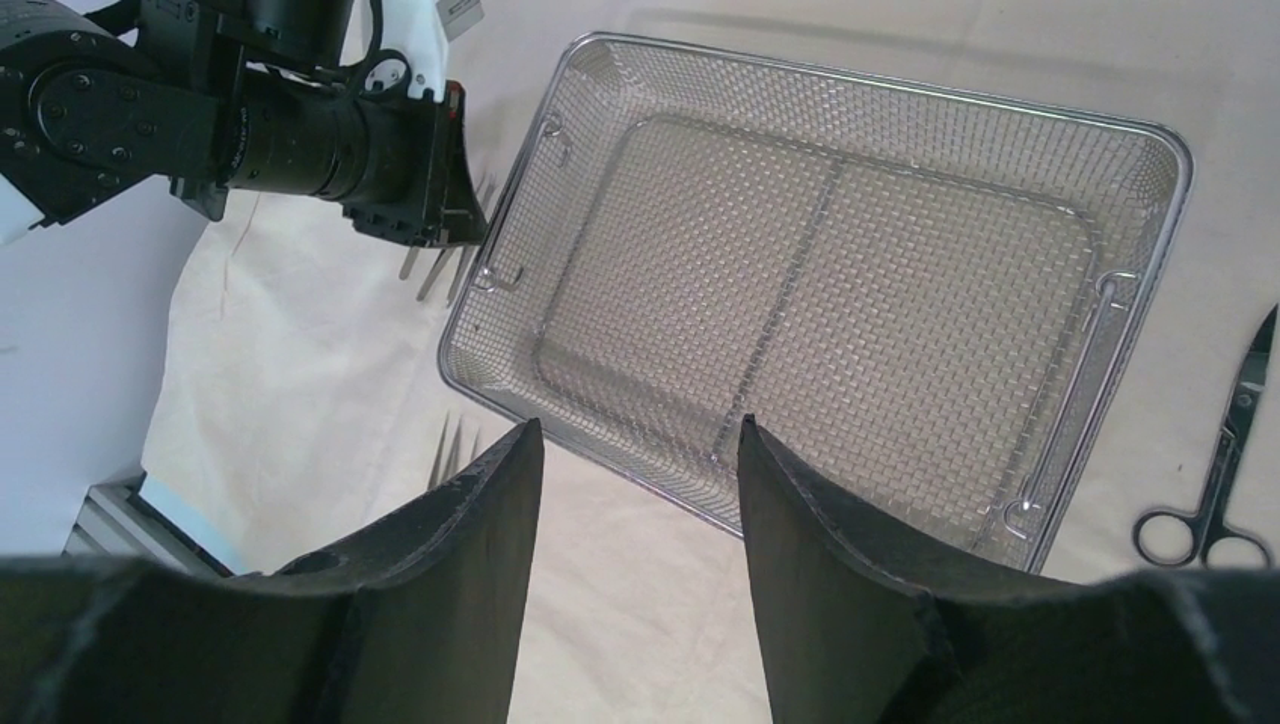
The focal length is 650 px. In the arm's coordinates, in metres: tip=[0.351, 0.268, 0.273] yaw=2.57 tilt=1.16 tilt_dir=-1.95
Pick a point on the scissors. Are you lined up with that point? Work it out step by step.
Scissors: at (1206, 521)
Going straight down, the gripper lands at: (823, 481)
Offset right in the image ≈ 0.177 m
Offset up in the image ≈ -0.023 m
Image right, in the arm's axes = (cos(yaw), sin(yaw)) = (cos(2.57), sin(2.57)) = (-0.841, 0.541)
Image up, in the arm's axes = (-sin(yaw), cos(yaw)) = (-0.541, -0.841)
Move = offset right × image right + offset up × image up = 0.177 × (-0.841, 0.541) + (-0.023) × (-0.541, -0.841) = (-0.136, 0.115) m
New position = tip + move = (0.351, 0.268) + (-0.136, 0.115) = (0.215, 0.383) m
Length of the move = √((-0.136)² + 0.115²) = 0.178 m
Lined up (within 0.02 m)? 0.178 ≥ 0.02, so no
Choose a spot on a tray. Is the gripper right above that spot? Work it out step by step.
Tray: at (841, 252)
Going straight down, the gripper lands at: (823, 481)
Offset right in the image ≈ 0.020 m
Offset up in the image ≈ 0.137 m
Image right, in the arm's axes = (cos(yaw), sin(yaw)) = (cos(2.57), sin(2.57)) = (-0.841, 0.541)
Image up, in the arm's axes = (-sin(yaw), cos(yaw)) = (-0.541, -0.841)
Move = offset right × image right + offset up × image up = 0.020 × (-0.841, 0.541) + 0.137 × (-0.541, -0.841) = (-0.091, -0.104) m
New position = tip + move = (0.351, 0.268) + (-0.091, -0.104) = (0.260, 0.164) m
Length of the move = √((-0.091)² + (-0.104)²) = 0.138 m
Lined up (within 0.02 m)? 0.138 ≥ 0.02, so no
